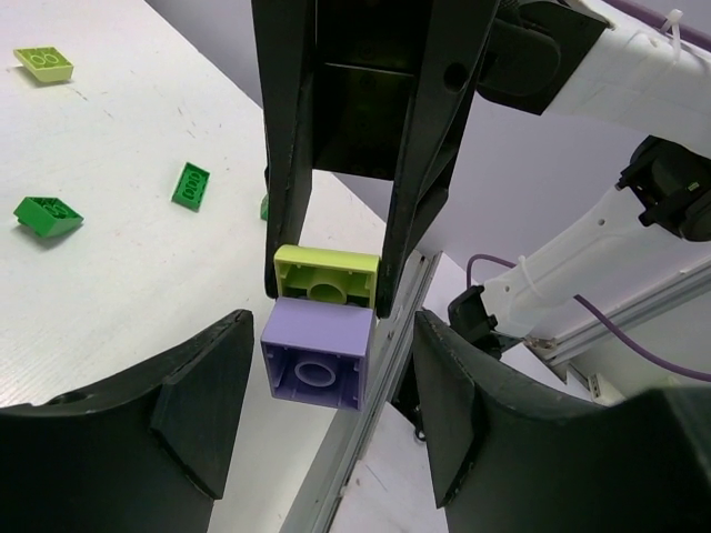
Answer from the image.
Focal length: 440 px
what depth is the surface at (209,394) at
Give it in cm. 10.4 cm
Which is nearer in depth, the surface at (379,436) or the surface at (502,110)? the surface at (379,436)
how far is it the surface at (71,152) to the surface at (202,459)
Give it in cm. 47.9 cm
which one closer to camera, the surface at (481,153) or the surface at (202,459)? the surface at (202,459)
What's the depth of the surface at (71,152) in this frame, in cm? 46.3 cm
Is distance camera to the surface at (489,257) smaller than 160 cm? yes
How far does the surface at (502,110) sit from the surface at (209,394), in cm? 70.2 cm
